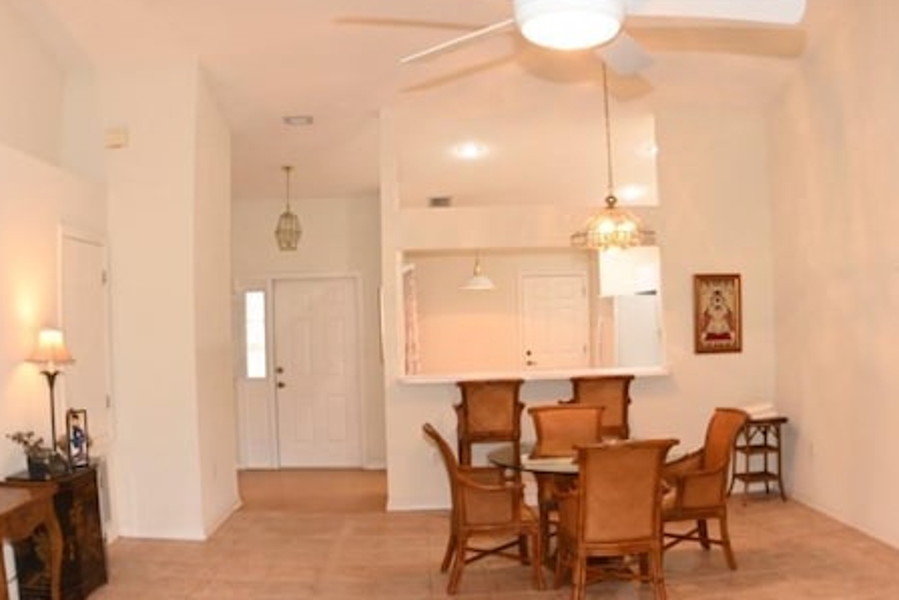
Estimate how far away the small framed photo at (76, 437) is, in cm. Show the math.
Edge pixels: (77, 408), (78, 467)
Physical size ≈ 33.5 cm
Apparent size = √((78 - 77)² + (467 - 408)²) = 59 px
Focal length ≈ 750 px
Distance from the camera = focal length · physical size / apparent size = 750 · 33.5 / 59 = 425.8 cm
